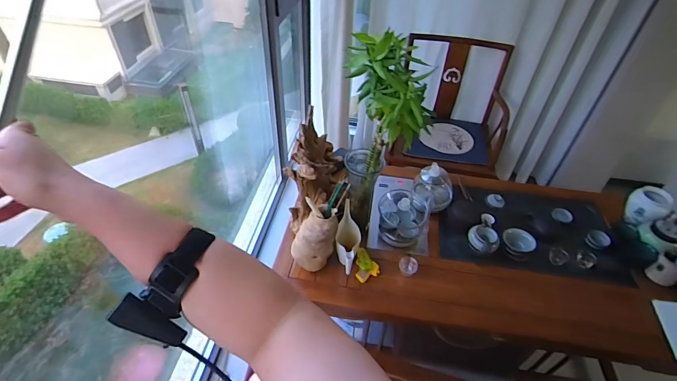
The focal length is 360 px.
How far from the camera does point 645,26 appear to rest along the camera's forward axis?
1.56 metres

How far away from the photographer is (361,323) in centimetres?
144.4

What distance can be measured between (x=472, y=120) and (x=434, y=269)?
4.030 ft

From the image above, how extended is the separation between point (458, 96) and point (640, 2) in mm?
855

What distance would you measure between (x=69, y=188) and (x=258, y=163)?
1.94m

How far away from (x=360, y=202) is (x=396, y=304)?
331 mm

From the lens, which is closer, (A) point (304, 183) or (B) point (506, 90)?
(A) point (304, 183)

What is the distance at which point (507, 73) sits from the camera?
1.99 metres

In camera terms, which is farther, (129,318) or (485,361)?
(485,361)

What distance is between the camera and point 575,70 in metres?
1.78

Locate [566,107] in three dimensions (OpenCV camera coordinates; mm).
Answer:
(1178, -428, 1875)

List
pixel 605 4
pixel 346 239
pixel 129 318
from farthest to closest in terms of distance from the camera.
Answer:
pixel 605 4 > pixel 346 239 > pixel 129 318

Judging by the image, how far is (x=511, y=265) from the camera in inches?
45.28

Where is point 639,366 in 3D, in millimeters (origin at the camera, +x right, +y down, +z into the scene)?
(857, 500, 1033)

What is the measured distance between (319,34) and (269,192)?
0.94 m

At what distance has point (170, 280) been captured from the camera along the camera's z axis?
0.34 metres

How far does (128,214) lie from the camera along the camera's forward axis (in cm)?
34.6

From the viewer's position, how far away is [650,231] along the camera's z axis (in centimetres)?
112.7

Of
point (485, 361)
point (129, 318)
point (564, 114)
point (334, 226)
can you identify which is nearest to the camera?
point (129, 318)

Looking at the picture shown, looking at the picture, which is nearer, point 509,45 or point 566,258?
point 566,258

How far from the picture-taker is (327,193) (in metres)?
1.11

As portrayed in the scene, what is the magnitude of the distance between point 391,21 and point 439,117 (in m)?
0.60

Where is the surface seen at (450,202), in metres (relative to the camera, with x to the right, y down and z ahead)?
(0.380, 0.039, 1.232)
